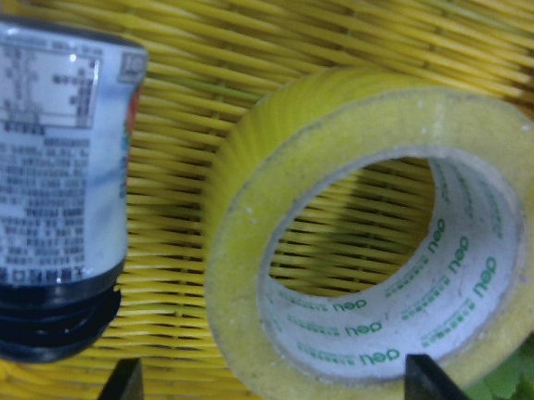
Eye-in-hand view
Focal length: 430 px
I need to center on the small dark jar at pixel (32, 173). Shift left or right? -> left
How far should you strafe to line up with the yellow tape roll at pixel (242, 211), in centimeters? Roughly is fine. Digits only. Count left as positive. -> +1
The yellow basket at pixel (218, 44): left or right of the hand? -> left
